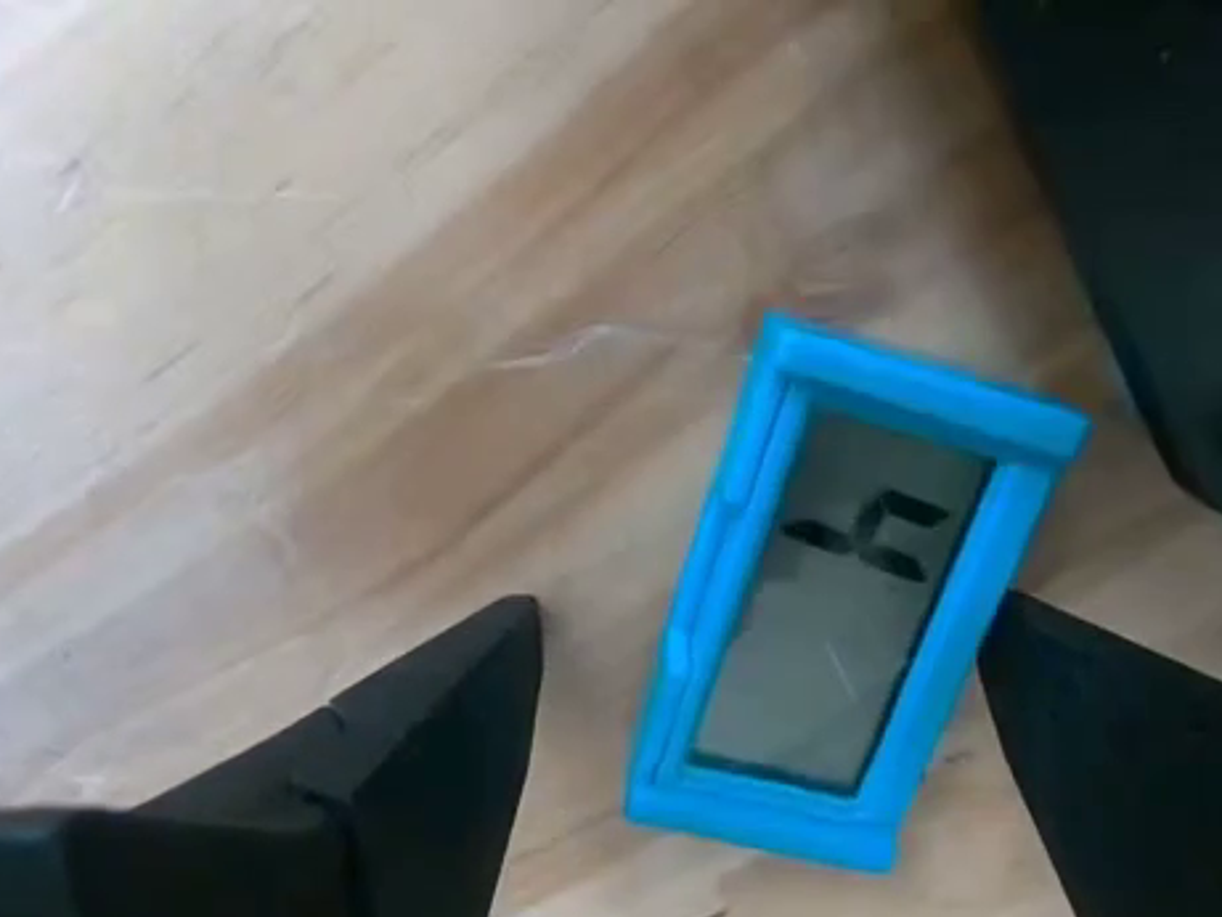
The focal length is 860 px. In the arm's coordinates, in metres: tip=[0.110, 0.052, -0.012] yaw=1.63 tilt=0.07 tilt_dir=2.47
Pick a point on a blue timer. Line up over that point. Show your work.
Blue timer: at (852, 597)
Going straight down, the gripper lands at: (778, 622)
Error right in the picture: about 0.008 m
Error up in the picture: about 0.004 m
Picture right, in the arm's axes = (cos(yaw), sin(yaw)) = (cos(1.63), sin(1.63)) = (-0.059, 0.998)
Picture up, in the arm's axes = (-sin(yaw), cos(yaw)) = (-0.998, -0.059)
Move = error right * picture right + error up * picture up = 0.008 * (-0.059, 0.998) + 0.004 * (-0.998, -0.059) = (-0.004, 0.008) m
Goal = tip + move = (0.110, 0.052) + (-0.004, 0.008) = (0.106, 0.060) m
Distance to move = sqrt((-0.004)^2 + 0.008^2) = 0.009 m
Lined up to begin with (within 0.02 m)? 0.009 < 0.02, so yes
